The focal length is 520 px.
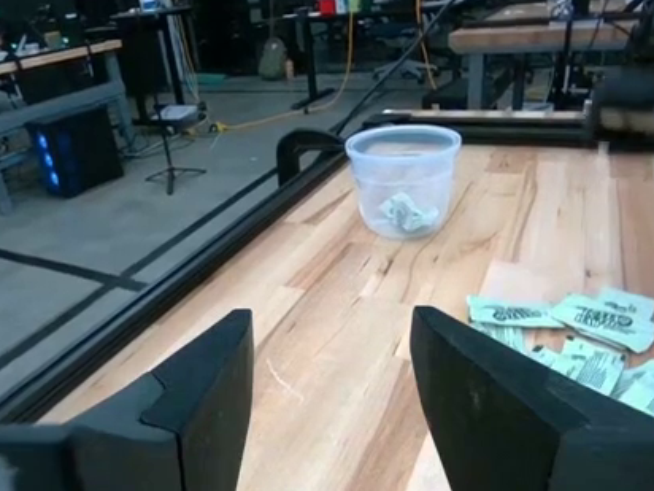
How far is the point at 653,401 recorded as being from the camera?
0.949 ft

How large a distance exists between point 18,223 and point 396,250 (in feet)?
9.501

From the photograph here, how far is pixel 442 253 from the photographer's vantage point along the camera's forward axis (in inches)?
18.23

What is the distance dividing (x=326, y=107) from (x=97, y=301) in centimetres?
272.8

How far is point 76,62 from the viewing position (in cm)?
318.5

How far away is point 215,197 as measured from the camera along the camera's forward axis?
9.298 ft

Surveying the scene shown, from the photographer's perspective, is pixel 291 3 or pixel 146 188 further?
pixel 291 3

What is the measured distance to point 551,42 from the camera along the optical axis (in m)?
1.523

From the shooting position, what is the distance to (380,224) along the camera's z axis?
1.621 ft

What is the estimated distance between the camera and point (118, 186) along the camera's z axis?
3.145 metres

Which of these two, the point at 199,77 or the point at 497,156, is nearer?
the point at 497,156

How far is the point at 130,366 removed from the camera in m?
0.351

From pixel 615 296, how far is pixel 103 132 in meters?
3.352

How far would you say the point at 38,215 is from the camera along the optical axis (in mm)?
2847

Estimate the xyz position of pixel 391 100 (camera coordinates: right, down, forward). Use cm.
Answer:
(44.0, -100.3, 359.9)

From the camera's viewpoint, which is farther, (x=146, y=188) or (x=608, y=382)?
(x=146, y=188)

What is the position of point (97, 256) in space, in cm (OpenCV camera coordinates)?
(-106.1, 5.1, 230.2)

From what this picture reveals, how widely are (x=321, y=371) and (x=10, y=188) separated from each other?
3.684 metres

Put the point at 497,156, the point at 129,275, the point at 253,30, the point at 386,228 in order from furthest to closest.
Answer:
the point at 253,30
the point at 129,275
the point at 497,156
the point at 386,228

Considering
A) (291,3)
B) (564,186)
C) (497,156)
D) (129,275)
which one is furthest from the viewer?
(291,3)

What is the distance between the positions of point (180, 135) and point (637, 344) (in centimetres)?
405.3

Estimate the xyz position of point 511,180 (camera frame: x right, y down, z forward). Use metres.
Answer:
(0.210, -0.074, 0.601)

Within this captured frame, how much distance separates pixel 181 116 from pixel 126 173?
0.719 meters
